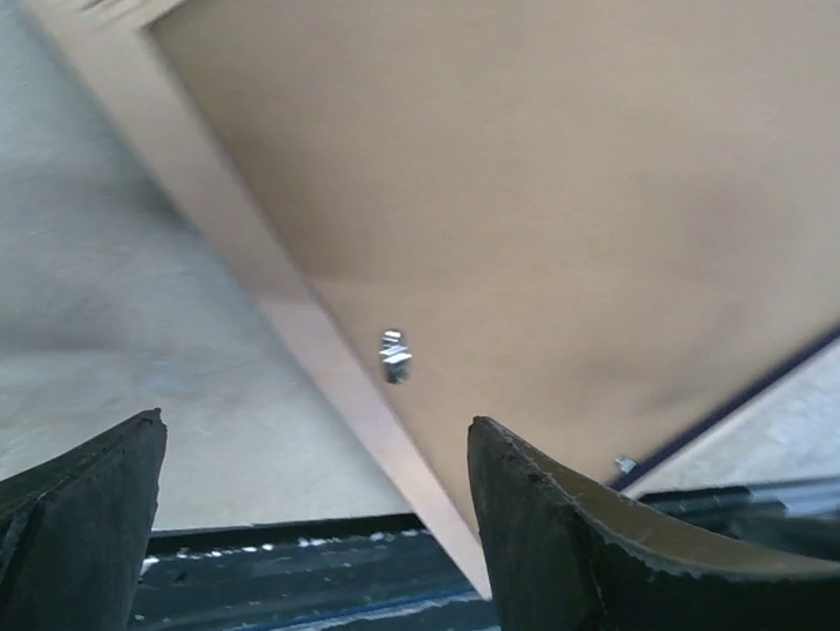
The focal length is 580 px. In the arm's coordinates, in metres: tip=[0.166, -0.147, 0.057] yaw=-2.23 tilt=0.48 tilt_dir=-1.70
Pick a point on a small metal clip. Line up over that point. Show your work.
Small metal clip: pixel (396, 357)
Going straight down, the gripper lands at: (265, 334)
Error right in the picture ≈ 0.048 m
Error up in the picture ≈ -0.023 m
Picture right, in the arm's axes = (cos(yaw), sin(yaw)) = (cos(-2.23), sin(-2.23)) = (-0.612, -0.790)
Picture up, in the arm's axes = (-sin(yaw), cos(yaw)) = (0.790, -0.612)
Move = error right × picture right + error up × picture up = 0.048 × (-0.612, -0.790) + (-0.023) × (0.790, -0.612) = (-0.048, -0.024) m
Target = tip + move = (0.166, -0.147) + (-0.048, -0.024) = (0.118, -0.171) m
Length of the move = √((-0.048)² + (-0.024)²) = 0.054 m
Lined up already (within 0.02 m)? 0.054 ≥ 0.02, so no
